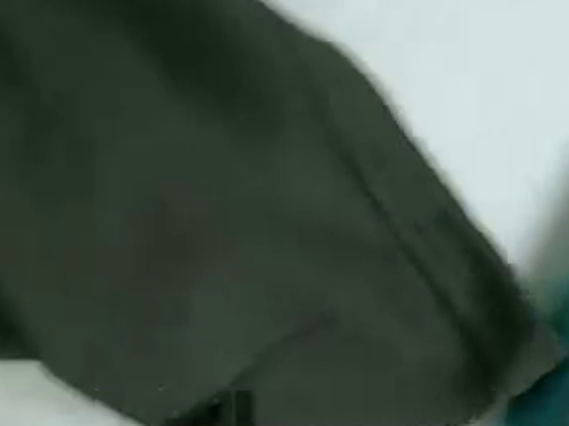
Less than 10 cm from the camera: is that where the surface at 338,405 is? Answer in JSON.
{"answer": false}
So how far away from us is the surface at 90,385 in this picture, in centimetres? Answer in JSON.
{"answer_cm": 22.1}
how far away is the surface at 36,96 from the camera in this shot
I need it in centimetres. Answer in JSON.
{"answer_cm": 20.8}
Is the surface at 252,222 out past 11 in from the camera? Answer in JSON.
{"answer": false}
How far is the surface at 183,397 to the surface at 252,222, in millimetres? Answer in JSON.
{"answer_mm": 47}
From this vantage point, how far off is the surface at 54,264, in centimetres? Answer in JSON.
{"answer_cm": 21.1}
